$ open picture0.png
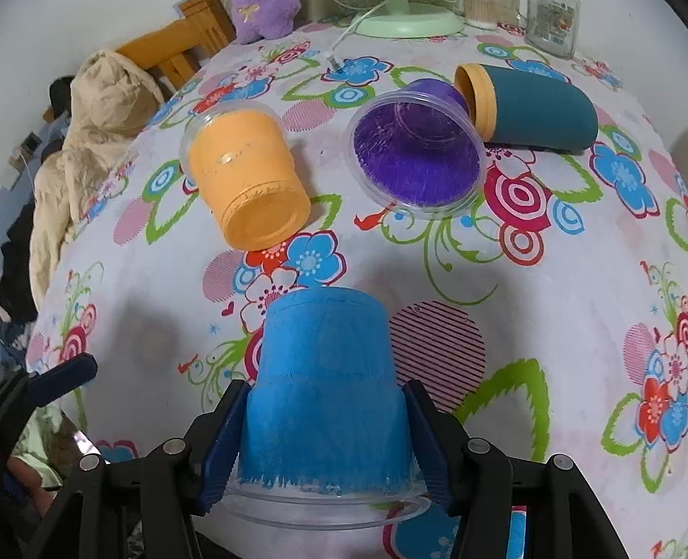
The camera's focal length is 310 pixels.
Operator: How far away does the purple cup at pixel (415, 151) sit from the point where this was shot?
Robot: About 0.193 metres from the camera.
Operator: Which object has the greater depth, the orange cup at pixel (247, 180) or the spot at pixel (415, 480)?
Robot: It's the orange cup at pixel (247, 180).
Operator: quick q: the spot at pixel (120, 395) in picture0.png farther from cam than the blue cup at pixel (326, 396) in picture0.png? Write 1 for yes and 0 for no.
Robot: 1
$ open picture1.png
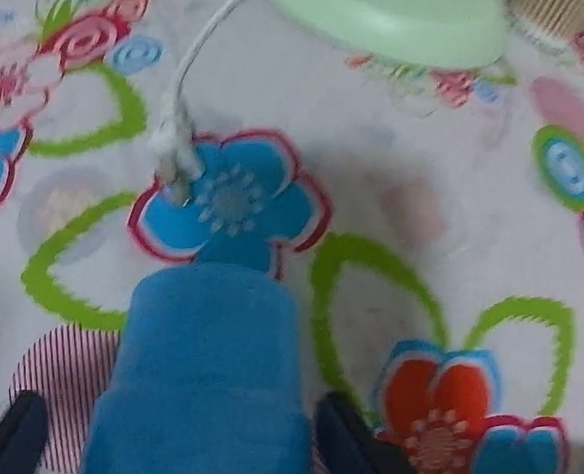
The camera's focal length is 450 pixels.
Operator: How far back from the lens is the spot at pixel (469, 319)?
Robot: Looks like 0.173 metres.
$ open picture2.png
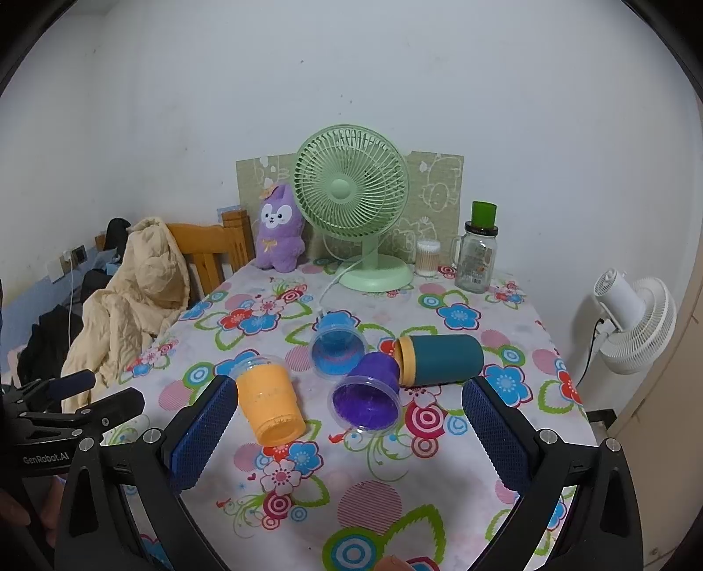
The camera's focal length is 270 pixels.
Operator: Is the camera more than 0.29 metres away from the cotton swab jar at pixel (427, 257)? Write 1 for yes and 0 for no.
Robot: 1
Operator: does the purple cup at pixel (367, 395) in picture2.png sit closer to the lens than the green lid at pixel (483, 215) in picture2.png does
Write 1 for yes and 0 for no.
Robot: 1
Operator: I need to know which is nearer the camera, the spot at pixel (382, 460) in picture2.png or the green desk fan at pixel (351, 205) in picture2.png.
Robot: The closer one is the spot at pixel (382, 460) in picture2.png.
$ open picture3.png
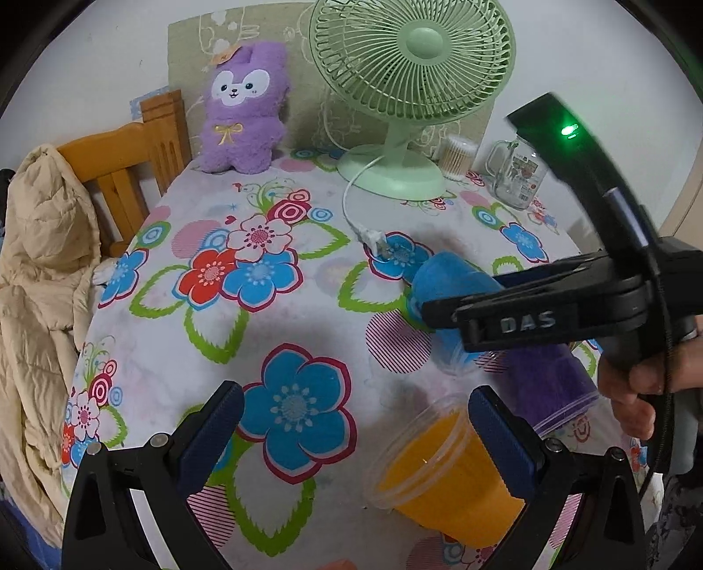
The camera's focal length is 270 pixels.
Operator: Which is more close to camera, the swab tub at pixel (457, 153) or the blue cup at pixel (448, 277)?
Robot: The blue cup.
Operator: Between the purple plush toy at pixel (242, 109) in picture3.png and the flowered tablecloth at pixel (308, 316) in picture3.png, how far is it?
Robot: Approximately 0.305 metres.
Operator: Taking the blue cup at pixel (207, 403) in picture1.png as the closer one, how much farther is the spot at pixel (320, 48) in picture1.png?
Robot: That's about 0.137 metres.
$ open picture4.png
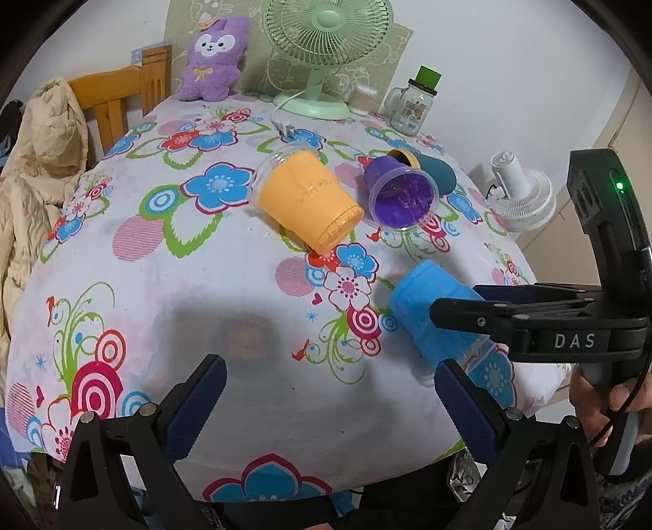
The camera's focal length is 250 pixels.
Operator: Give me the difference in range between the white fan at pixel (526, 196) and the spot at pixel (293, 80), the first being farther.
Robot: Around 0.140 metres, I think.
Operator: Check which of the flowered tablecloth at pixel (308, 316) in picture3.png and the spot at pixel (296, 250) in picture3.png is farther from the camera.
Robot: That would be the spot at pixel (296, 250) in picture3.png.
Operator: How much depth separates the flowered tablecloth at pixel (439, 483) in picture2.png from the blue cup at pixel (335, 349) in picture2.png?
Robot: The gap is 0.149 metres.
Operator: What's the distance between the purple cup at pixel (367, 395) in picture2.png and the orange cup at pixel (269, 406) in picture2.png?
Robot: I'd say 0.120 metres.
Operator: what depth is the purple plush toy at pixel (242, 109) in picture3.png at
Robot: 0.273 metres, roughly.
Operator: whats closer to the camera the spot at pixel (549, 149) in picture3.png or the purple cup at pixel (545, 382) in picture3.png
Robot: Going with the spot at pixel (549, 149) in picture3.png.
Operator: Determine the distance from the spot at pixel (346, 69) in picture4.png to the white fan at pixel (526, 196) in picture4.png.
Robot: 0.681 metres or so.
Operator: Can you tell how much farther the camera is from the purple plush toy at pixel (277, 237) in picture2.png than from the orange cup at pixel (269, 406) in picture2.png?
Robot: By about 0.379 metres.
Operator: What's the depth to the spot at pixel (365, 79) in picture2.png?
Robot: Approximately 0.478 metres.
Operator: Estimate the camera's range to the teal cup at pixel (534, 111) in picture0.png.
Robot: That's 0.155 metres.
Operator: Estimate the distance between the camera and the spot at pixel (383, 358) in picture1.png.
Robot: It's about 0.162 metres away.
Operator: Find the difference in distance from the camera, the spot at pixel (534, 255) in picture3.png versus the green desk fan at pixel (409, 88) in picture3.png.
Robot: About 0.122 metres further away.
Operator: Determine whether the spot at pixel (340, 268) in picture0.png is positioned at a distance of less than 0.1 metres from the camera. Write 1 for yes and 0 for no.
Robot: 0
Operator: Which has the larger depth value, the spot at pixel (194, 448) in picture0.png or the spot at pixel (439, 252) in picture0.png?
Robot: The spot at pixel (439, 252) in picture0.png is more distant.
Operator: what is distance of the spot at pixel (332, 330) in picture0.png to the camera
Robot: The camera is 0.101 metres from the spot at pixel (332, 330) in picture0.png.
